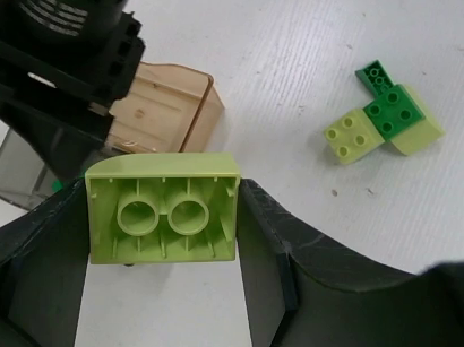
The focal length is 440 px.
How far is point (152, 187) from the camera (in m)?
0.138
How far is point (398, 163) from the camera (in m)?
0.353
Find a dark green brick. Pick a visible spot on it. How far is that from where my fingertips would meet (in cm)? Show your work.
Where the fingertips would meet: pixel (162, 188), depth ≈ 14.9 cm
Dark green brick: pixel (394, 111), depth ≈ 33.0 cm
Forward = object depth - fingertip depth = 33.0 - 14.9 = 18.1 cm
Right of the fingertips ≈ 16.7 cm
Down from the fingertips ≈ -3.8 cm
Distance = √(forward² + right² + down²) = √(18.1² + 16.7² + (-3.8)²) = 24.9 cm
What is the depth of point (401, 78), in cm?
36.7
